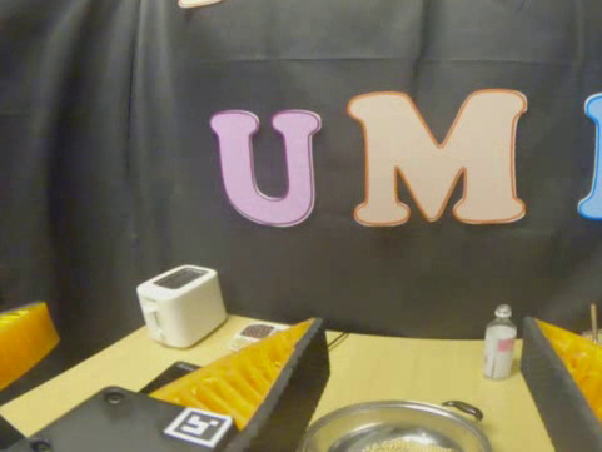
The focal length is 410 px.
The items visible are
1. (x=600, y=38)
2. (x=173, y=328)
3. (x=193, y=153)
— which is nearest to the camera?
(x=600, y=38)

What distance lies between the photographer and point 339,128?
33.73 inches

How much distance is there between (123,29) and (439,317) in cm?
122.9

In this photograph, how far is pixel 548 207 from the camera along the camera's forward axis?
734 mm

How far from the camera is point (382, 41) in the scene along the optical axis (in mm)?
770

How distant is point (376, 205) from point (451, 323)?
0.372 meters

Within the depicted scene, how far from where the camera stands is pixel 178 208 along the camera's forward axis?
106.9cm

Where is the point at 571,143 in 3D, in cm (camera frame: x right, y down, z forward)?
(55.4, -18.3, 67.7)

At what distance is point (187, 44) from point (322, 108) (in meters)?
0.441

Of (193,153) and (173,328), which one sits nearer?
(173,328)

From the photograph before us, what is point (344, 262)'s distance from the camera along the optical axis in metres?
0.943

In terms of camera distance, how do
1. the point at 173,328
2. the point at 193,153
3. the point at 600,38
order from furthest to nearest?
the point at 193,153 → the point at 173,328 → the point at 600,38

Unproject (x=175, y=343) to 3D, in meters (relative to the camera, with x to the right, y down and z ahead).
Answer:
(-0.312, 0.317, 0.893)

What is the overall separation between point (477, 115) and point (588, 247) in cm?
42.7

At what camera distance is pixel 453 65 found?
0.730 metres

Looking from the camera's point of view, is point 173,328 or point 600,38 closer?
point 600,38

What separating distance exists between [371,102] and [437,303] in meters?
0.545

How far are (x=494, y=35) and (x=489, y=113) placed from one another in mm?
197

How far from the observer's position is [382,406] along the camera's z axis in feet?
1.957

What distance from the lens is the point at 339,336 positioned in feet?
3.209

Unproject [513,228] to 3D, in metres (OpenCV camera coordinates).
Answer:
(0.450, 0.018, 0.775)

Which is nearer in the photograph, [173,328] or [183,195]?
[173,328]

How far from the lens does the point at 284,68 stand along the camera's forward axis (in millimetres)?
865
